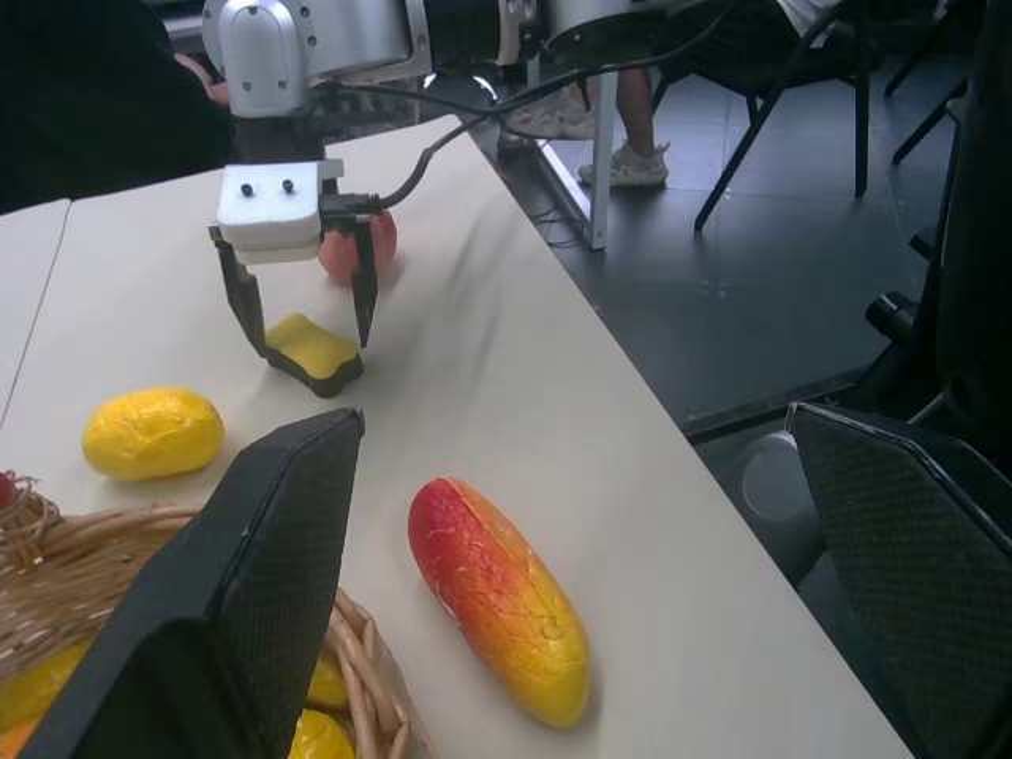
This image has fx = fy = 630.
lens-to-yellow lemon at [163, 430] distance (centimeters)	36
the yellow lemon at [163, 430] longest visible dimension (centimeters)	8
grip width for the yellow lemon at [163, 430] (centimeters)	5
